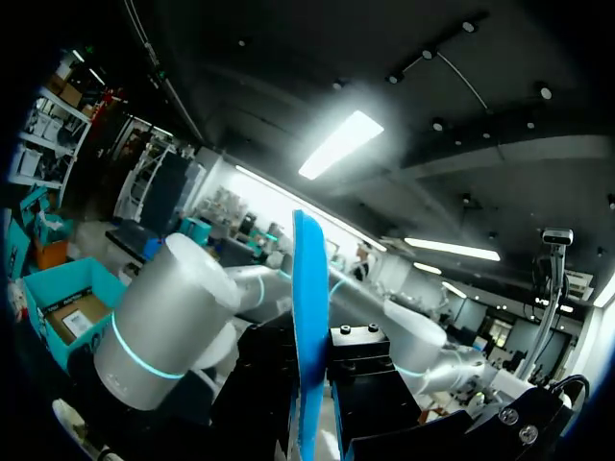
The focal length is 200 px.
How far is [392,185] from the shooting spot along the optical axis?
346.2 cm

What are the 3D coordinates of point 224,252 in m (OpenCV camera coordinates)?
(-1.004, 0.178, 2.138)

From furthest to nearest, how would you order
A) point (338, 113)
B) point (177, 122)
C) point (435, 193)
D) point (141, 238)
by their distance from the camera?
point (177, 122) > point (435, 193) > point (338, 113) > point (141, 238)

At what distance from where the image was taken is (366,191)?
4.248 meters

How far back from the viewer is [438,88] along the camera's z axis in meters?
1.318

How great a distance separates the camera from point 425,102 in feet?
5.219

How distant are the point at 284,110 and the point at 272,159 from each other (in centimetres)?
217.9

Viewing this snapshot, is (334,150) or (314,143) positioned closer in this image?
(334,150)

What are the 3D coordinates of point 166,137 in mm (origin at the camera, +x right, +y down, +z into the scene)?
(-3831, -2575, 3811)

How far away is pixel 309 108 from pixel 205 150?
405.5 centimetres

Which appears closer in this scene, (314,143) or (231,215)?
(314,143)

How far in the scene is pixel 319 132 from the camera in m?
3.155

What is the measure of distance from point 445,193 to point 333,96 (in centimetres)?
236.9

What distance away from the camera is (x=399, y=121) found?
2.100 metres

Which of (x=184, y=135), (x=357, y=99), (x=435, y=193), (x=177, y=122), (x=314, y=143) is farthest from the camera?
(x=184, y=135)

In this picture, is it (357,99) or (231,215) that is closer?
(357,99)

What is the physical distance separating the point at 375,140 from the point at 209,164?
468.3 cm

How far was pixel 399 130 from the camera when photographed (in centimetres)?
223.2

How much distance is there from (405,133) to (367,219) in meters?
3.352

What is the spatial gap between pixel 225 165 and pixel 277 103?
3198 mm

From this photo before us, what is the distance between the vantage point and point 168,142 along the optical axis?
3732 millimetres

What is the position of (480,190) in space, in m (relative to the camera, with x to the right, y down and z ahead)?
(2.536, -0.692, 2.244)

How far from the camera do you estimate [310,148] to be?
12.301ft
